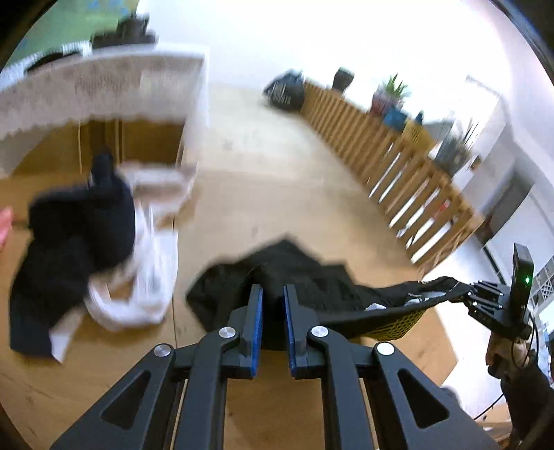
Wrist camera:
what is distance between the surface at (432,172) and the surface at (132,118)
33.1 inches
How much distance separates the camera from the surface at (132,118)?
12.8 inches
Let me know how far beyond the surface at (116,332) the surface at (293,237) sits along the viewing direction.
10.4 inches
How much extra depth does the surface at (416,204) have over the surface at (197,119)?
8.2 inches
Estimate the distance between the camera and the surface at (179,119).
14.3 inches
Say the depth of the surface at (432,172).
20.5 inches
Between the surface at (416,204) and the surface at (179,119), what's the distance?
28.6 inches
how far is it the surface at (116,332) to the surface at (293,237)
16.0 inches
